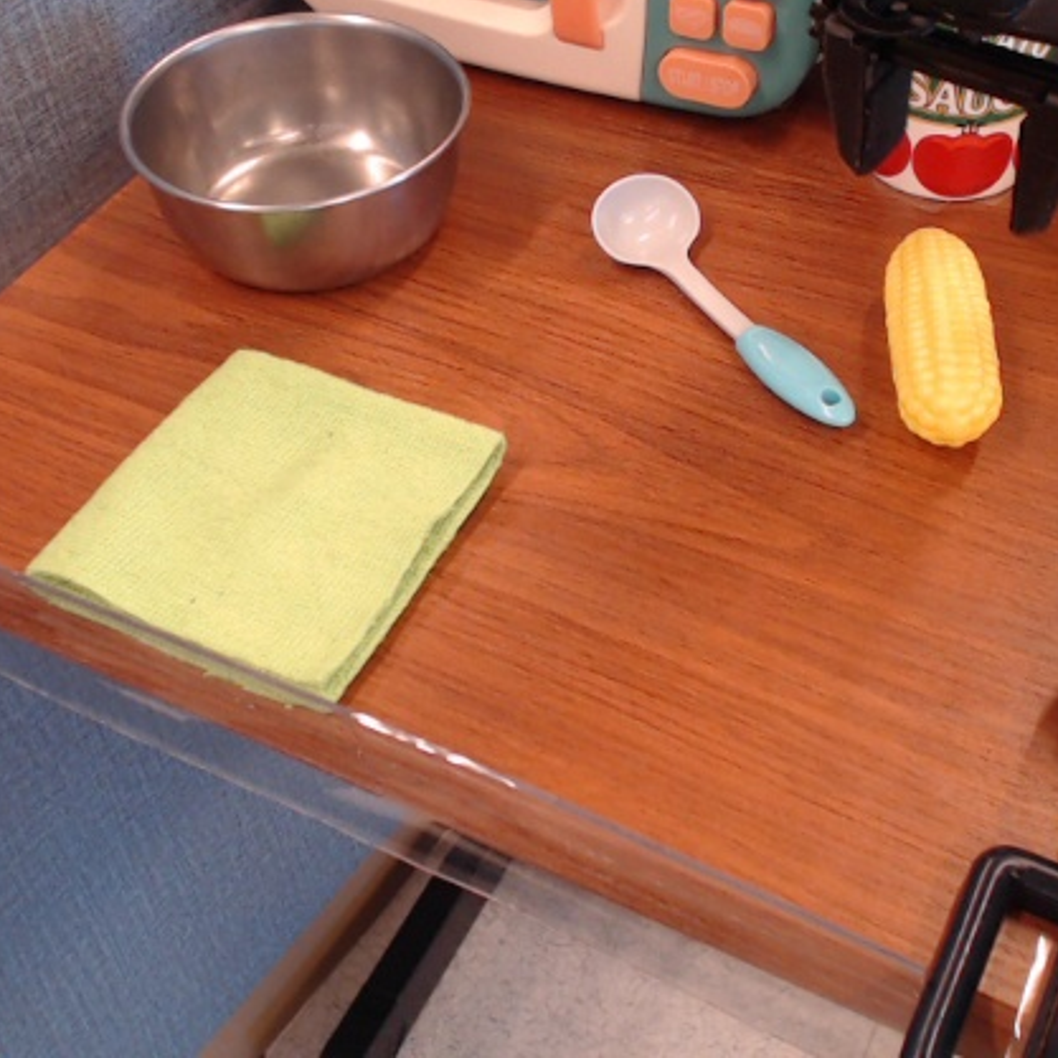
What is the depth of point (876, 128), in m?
0.469
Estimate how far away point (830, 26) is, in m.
0.443
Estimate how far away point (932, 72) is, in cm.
44.2
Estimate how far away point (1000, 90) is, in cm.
43.0
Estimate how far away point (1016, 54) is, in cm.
43.0
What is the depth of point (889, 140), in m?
0.481
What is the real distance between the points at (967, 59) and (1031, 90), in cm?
2.0
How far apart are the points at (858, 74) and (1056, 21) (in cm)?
6.1
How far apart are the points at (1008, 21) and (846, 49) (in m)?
0.052
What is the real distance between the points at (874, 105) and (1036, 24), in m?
0.064
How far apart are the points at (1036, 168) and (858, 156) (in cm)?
6.2
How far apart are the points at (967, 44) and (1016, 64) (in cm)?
1.6
